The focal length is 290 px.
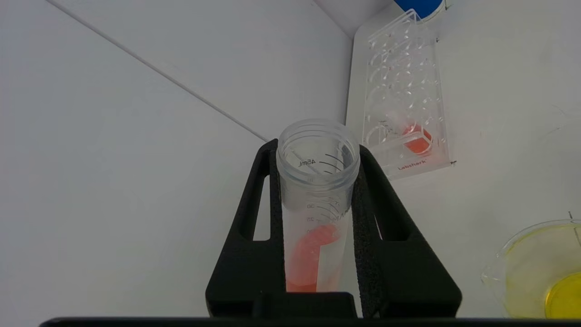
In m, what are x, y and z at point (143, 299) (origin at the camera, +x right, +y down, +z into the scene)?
(-0.134, 0.129, 0.270)

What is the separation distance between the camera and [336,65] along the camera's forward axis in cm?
62.1

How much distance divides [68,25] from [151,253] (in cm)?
24.6

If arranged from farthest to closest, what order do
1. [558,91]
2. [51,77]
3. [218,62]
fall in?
[218,62] > [558,91] > [51,77]

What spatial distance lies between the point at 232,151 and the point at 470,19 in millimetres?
419

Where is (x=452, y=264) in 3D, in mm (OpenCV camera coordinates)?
(175, 110, 309)

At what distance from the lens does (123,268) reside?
267mm

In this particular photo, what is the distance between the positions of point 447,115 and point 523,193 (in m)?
0.144

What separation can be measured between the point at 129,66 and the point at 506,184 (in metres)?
0.429

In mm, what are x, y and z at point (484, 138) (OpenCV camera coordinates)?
(235, -27, 346)

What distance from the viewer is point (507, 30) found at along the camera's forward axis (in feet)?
1.297

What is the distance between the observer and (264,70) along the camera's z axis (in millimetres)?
467

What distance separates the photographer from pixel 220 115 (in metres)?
0.388

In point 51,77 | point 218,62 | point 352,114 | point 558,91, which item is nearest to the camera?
point 51,77

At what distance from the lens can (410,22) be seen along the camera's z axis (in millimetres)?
459

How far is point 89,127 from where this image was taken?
0.927 feet

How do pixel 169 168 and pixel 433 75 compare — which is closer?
pixel 169 168

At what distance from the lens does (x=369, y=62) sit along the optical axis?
47.3cm

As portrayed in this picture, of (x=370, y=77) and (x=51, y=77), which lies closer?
(x=51, y=77)

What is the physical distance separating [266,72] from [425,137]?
0.260m

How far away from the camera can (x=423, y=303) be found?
62mm

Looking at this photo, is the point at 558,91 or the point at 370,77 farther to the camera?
the point at 370,77

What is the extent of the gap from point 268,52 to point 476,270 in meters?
0.414
